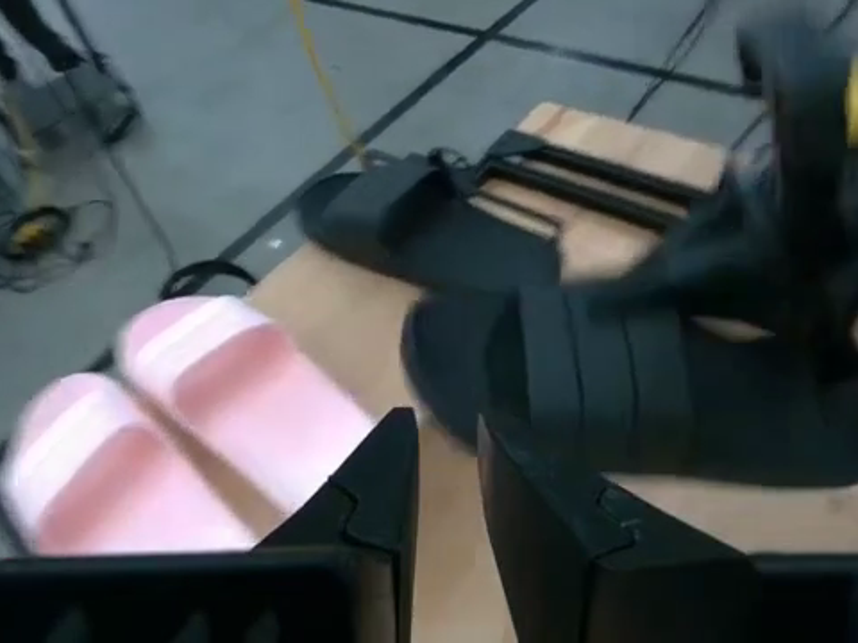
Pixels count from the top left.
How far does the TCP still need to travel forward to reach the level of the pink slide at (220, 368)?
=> Roughly 25.0 centimetres
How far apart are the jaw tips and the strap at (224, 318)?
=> Roughly 31.6 centimetres
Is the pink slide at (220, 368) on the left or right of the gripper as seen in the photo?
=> Left
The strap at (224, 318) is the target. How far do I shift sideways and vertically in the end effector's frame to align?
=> Left 12.8 centimetres and down 7.4 centimetres
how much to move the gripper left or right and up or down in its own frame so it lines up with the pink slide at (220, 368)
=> Left 12.5 centimetres and down 9.9 centimetres
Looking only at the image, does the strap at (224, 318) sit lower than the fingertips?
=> No
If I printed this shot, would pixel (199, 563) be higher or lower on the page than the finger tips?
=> Lower
